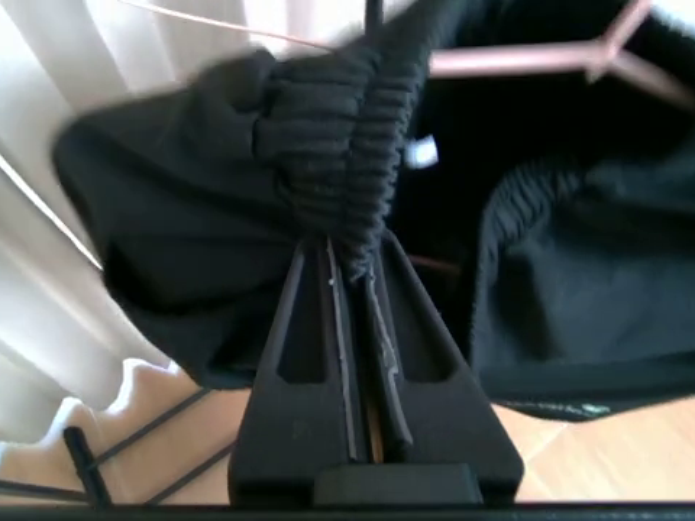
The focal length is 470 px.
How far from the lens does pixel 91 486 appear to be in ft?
3.520

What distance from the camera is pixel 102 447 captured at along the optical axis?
1140mm

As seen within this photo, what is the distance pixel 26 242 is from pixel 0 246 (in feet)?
0.120

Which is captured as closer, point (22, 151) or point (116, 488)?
point (22, 151)

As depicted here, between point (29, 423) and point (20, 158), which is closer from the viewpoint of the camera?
point (20, 158)

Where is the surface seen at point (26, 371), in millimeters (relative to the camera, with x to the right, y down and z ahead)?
(-717, 248, 985)

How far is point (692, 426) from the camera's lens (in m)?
1.173

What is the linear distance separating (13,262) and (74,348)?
0.348 meters

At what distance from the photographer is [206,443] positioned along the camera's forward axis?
1154mm

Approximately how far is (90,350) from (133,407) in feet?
0.711

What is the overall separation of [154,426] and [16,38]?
96.1 cm

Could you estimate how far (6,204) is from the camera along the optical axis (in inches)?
25.07

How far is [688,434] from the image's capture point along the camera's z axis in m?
1.163

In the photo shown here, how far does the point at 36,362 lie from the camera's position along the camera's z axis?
0.940 metres

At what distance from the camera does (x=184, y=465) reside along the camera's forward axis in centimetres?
112.8

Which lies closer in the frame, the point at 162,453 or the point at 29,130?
the point at 29,130

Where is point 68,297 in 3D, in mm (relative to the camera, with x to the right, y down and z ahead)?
(-566, 75, 905)

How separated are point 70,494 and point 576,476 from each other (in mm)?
1140

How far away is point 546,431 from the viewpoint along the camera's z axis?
1.165 metres

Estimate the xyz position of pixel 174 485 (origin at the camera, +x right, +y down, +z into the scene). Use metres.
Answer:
(-0.417, 0.542, 1.091)

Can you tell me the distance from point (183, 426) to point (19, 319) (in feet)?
1.643
